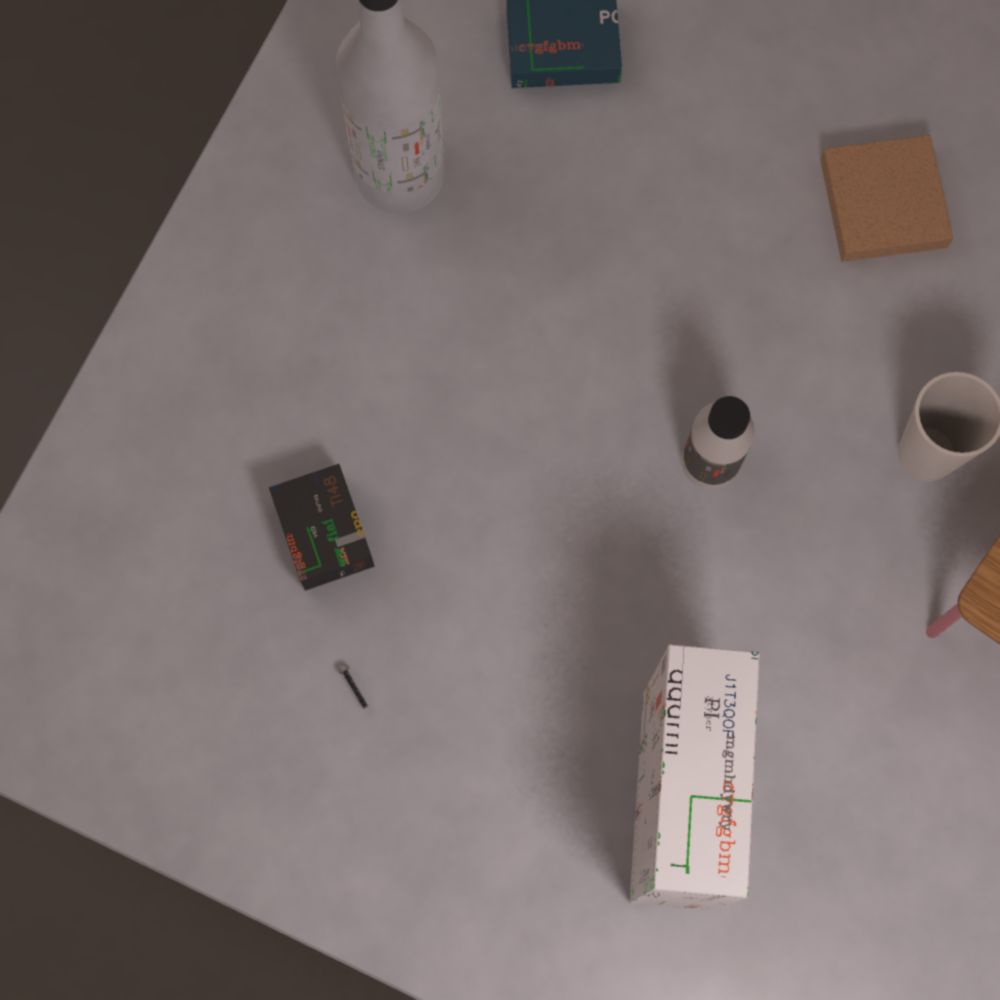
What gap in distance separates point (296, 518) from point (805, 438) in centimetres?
41.5

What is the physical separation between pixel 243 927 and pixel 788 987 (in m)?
0.825

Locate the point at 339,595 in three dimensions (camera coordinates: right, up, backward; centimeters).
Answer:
(-12.7, -7.6, -141.1)

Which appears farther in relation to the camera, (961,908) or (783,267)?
(783,267)

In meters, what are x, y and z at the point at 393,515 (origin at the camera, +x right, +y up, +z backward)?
(-0.085, -0.012, -1.428)

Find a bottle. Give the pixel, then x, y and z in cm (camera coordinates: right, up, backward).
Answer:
(718, 443), at (16.4, 4.2, -133.9)

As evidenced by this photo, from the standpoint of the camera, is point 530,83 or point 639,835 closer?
point 639,835

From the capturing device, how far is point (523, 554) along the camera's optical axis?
1.420m

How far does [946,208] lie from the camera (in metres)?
1.476

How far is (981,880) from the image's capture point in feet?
4.446

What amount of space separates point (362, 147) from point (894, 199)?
1.454 ft

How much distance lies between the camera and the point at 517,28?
4.958 ft

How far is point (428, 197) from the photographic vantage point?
1.488 meters

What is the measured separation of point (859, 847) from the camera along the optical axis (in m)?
1.361

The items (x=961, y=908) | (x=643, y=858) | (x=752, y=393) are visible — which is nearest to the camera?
(x=643, y=858)

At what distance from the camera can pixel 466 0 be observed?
1548 mm

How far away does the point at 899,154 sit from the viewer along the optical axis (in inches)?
58.60

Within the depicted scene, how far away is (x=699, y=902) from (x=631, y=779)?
0.470 feet
